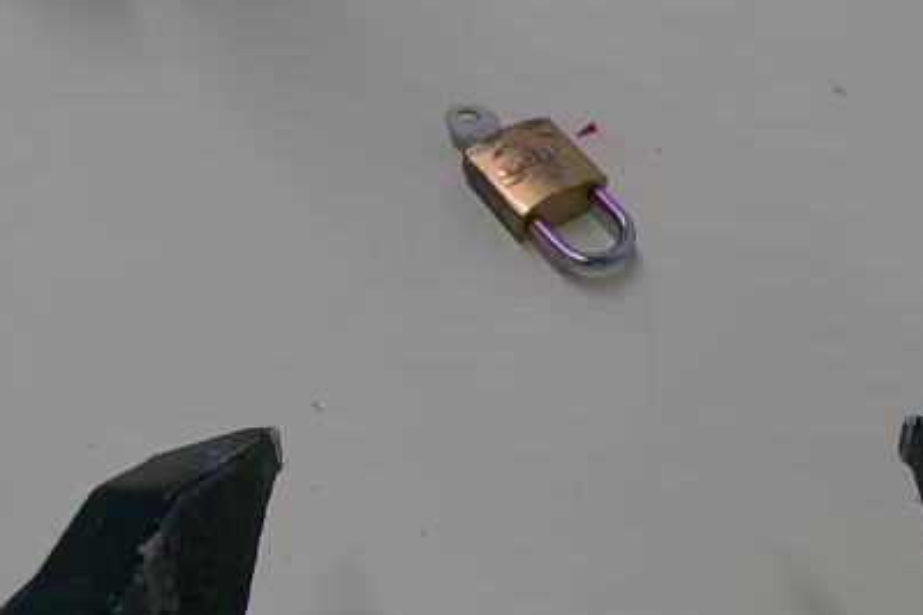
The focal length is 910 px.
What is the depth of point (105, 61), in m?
0.221
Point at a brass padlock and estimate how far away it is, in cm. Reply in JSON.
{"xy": [530, 174], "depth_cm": 19.5}
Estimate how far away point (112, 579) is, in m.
0.065
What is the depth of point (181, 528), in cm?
7.4
